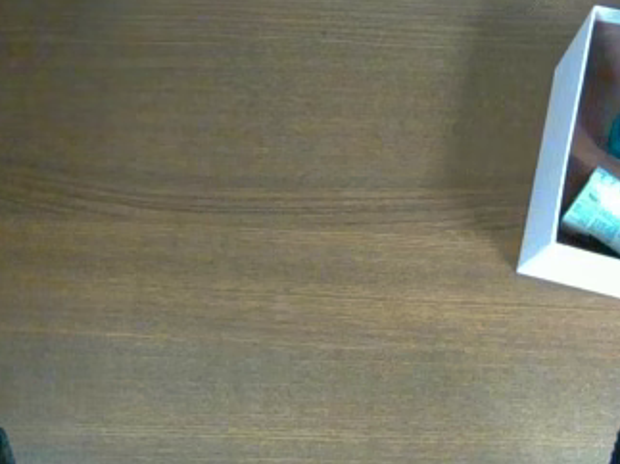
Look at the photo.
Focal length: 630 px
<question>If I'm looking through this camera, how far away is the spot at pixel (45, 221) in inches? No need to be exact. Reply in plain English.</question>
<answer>Roughly 21 in from the viewpoint.</answer>
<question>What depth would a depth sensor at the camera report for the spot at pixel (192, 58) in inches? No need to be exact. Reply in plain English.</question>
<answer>The depth is 23 in.</answer>
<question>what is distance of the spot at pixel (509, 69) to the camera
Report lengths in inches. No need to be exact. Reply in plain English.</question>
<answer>Roughly 22 in.</answer>
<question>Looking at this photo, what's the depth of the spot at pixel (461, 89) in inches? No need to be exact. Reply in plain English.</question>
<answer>Maybe 22 in.</answer>
